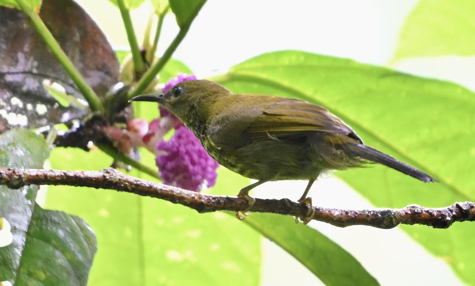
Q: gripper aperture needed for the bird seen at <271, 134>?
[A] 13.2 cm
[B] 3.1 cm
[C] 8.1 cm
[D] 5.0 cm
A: D
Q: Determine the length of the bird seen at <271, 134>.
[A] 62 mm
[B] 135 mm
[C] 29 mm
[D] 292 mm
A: B
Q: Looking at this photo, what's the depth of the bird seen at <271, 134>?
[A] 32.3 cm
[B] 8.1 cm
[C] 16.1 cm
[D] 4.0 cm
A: A
